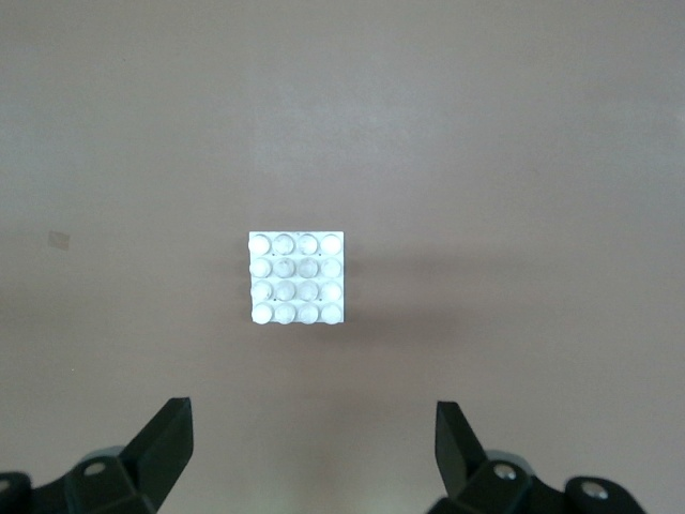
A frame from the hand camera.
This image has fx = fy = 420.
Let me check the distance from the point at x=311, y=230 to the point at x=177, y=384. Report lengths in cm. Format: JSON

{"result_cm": 30.6}

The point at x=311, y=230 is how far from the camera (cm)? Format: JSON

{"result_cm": 56.3}

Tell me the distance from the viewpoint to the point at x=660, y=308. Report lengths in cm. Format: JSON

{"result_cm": 56.6}

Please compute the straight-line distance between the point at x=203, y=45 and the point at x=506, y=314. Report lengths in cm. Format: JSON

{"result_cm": 53.7}

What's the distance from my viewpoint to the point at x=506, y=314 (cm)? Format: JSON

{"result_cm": 57.4}

